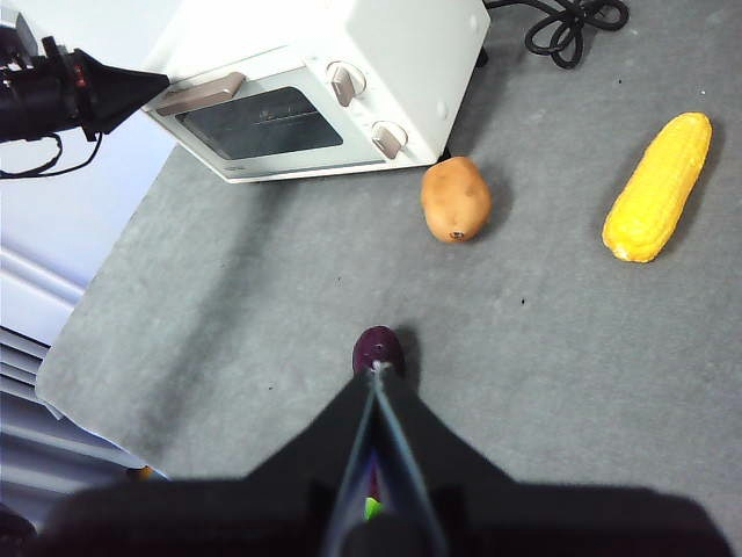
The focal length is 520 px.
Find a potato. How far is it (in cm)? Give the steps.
Pixel: (455, 194)
Edge pixels: (443, 162), (468, 238)
Span in pixels = √((468 - 443)² + (238 - 162)²) = 80 px
Real span ≈ 7.7 cm
Depth = focal length × real span / span in pixels = 520 × 7.7 / 80 = 50.0 cm
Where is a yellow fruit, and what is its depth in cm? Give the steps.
Pixel: (645, 214)
Edge pixels: (621, 258), (700, 112)
Span in pixels = √((700 - 621)² + (258 - 112)²) = 166 px
Real span ≈ 13.0 cm
Depth = focal length × real span / span in pixels = 520 × 13.0 / 166 = 40.7 cm
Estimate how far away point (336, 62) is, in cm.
45.0
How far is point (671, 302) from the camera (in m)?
0.376
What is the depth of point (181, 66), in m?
0.553
